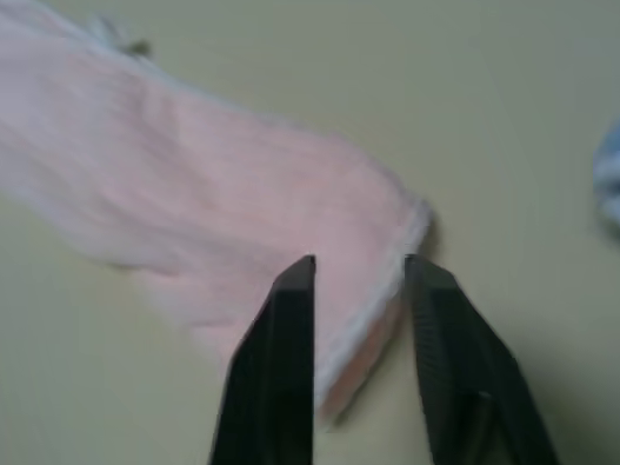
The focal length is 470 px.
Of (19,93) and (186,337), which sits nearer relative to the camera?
(186,337)

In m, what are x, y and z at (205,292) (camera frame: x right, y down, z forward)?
(-0.053, 0.030, 0.234)

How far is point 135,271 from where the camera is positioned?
25.0cm

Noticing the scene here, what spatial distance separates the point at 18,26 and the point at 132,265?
234 mm

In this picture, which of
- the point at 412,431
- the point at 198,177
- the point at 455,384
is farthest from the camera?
the point at 198,177

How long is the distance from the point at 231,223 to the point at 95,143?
4.34 inches

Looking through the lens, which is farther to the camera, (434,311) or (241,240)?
(241,240)

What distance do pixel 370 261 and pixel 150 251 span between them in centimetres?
11.8

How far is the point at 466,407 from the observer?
78 millimetres

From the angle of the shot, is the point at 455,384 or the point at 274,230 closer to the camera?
the point at 455,384

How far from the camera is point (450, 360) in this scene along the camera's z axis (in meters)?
0.084

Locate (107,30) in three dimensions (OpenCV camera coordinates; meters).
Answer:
(-0.145, -0.145, 0.338)

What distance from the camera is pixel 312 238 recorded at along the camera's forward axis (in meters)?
0.228

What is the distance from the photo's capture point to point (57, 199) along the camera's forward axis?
0.920 ft

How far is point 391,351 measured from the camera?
0.683 ft

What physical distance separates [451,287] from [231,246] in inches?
5.93

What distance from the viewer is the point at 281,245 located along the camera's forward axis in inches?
9.12

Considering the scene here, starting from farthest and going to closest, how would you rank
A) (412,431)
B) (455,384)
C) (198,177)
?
(198,177) → (412,431) → (455,384)

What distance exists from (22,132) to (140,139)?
94mm

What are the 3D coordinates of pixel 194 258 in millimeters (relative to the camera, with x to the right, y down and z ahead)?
(-59, 13, 241)

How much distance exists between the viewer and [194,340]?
0.227 meters

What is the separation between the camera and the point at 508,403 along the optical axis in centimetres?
7.4

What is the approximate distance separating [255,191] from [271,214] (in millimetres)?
16
